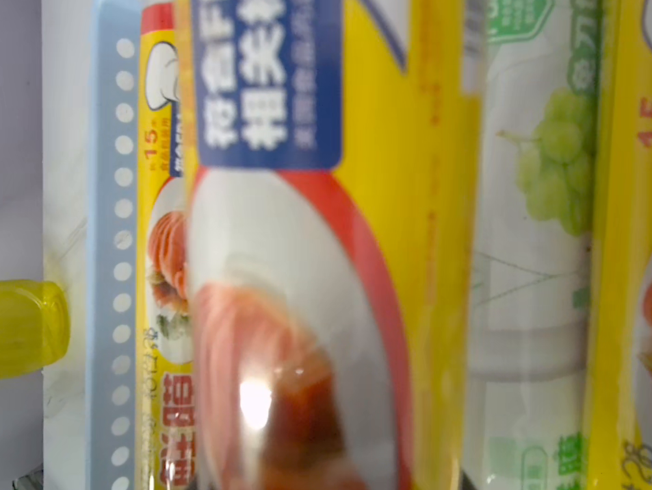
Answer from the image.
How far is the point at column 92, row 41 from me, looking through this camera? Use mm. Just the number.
228
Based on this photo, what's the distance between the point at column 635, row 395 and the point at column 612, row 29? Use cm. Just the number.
8.3
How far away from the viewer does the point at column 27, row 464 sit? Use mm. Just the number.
610
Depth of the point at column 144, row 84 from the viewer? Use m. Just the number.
0.192
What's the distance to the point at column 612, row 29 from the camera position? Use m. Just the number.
0.113
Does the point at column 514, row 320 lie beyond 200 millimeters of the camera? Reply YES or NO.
NO.
